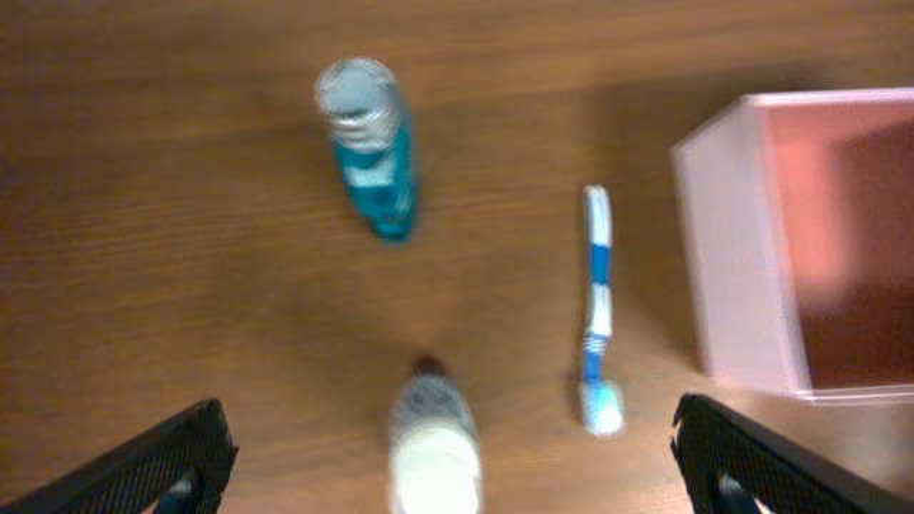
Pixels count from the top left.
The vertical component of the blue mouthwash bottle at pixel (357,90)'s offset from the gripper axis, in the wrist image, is 5.0 centimeters up.
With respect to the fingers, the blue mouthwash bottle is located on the left.
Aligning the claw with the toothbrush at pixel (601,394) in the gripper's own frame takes 10.6 centimeters to the right and 17.0 centimeters down.
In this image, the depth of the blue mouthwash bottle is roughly 19.9 centimeters.
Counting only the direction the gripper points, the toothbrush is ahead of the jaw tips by 19.4 centimeters.
